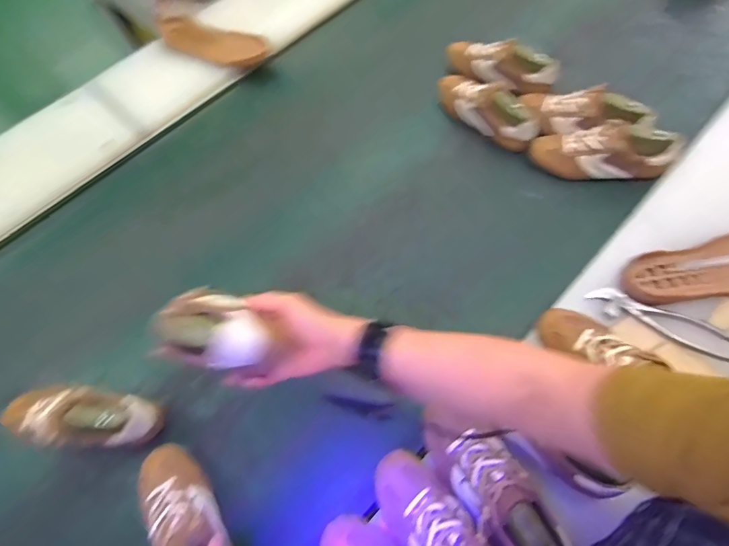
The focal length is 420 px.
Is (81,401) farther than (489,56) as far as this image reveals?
No

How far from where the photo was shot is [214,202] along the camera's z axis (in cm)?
91.4

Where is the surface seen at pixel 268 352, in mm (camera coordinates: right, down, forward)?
(-95, 80, 433)

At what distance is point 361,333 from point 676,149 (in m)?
0.639

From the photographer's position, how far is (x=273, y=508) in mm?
605

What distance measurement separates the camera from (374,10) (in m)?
1.096

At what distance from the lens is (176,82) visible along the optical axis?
1.011 m

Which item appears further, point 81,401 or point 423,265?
point 423,265

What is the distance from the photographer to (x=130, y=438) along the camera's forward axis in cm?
63.4

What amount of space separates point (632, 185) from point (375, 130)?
50.0cm

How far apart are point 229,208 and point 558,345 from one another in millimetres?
680

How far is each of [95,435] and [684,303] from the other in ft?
2.815

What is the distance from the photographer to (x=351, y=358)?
433 mm

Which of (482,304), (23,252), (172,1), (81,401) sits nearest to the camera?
(81,401)

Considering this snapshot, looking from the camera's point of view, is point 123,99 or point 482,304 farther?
point 123,99

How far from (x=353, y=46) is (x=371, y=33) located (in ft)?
0.195

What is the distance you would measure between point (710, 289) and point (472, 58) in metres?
0.619

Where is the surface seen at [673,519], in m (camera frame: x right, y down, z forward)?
(0.181, 0.145, 0.234)

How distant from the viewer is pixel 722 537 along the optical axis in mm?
196

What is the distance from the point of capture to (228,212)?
35.12 inches

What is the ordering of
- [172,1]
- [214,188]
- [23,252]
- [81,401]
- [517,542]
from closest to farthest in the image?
1. [517,542]
2. [81,401]
3. [214,188]
4. [23,252]
5. [172,1]

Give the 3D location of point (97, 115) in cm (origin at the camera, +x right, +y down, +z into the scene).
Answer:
(-58.5, -34.9, 98.9)

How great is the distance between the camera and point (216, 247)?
87.5cm
